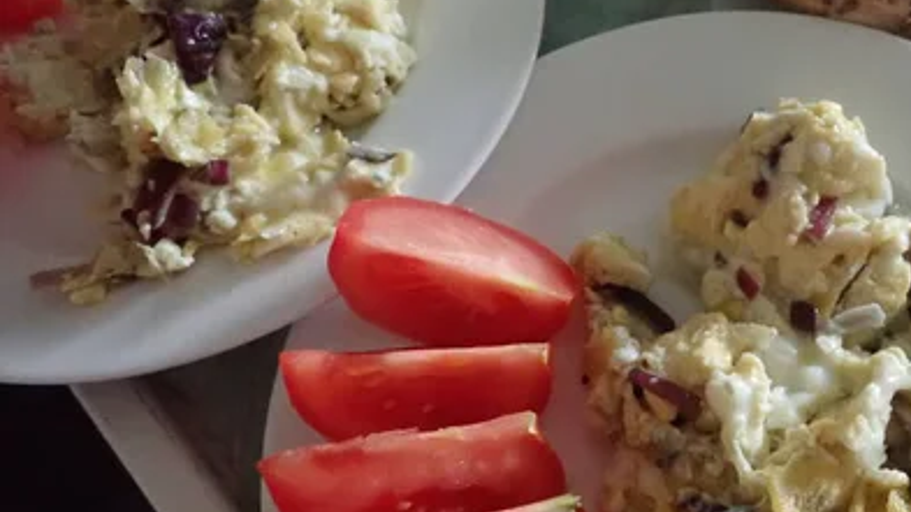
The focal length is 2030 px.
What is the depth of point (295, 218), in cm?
53.6
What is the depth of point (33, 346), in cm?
52.2
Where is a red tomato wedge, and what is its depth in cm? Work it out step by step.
Position in the image: (409, 483)
Edges: (277, 503), (559, 459)
Span in the image = √((559 - 277)² + (503 - 459)²) = 285 px
Real span ≈ 6.9 cm
Depth = focal length × real span / span in the image = 2030 × 6.9 / 285 = 49.1 cm
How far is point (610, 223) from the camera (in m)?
0.553
